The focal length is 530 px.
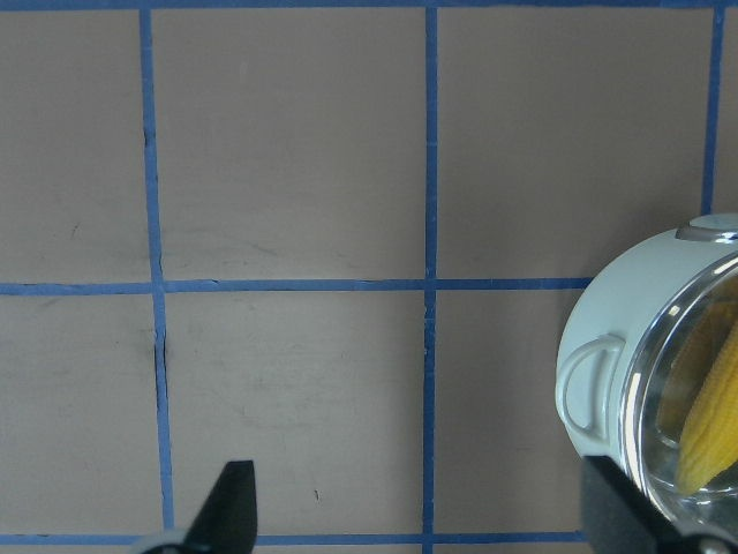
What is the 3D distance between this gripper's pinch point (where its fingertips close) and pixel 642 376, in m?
0.25

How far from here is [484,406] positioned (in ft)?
1.58

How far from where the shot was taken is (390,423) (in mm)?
482

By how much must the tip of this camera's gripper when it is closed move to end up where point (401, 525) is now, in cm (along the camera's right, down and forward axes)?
(1.4, 17.2, 33.1)

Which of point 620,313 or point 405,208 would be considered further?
point 405,208

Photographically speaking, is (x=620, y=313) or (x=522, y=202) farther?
(x=522, y=202)

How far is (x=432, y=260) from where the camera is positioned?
1.532ft

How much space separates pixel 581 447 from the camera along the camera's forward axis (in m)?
0.39

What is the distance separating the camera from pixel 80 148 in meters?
0.46

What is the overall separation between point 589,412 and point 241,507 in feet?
1.01

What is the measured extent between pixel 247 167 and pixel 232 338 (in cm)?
15.0

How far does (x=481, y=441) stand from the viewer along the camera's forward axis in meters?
0.48

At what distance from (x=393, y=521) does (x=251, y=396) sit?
174 mm

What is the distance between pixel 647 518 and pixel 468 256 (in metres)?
0.36

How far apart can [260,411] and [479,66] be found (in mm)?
356

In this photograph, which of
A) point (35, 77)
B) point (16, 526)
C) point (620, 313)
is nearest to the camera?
point (620, 313)

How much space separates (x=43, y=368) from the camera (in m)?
0.47

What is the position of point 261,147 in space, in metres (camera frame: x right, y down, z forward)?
(-0.096, -0.110, 0.456)

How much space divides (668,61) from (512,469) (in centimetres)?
38.0

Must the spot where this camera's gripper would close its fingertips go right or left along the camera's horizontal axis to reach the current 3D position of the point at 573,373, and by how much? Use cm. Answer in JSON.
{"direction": "right", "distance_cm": 13.0}

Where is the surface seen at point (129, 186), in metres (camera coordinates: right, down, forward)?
(-0.210, -0.077, 0.459)

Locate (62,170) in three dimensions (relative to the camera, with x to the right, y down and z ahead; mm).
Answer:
(-268, -91, 457)

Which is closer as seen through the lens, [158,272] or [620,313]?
[620,313]

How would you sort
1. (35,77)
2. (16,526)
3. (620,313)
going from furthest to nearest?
(16,526) > (35,77) > (620,313)

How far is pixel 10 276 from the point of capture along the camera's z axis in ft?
1.53

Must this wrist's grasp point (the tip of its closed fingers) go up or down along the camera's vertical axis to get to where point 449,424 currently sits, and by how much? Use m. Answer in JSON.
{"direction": "down", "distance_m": 0.075}

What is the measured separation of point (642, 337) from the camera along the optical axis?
0.35 metres
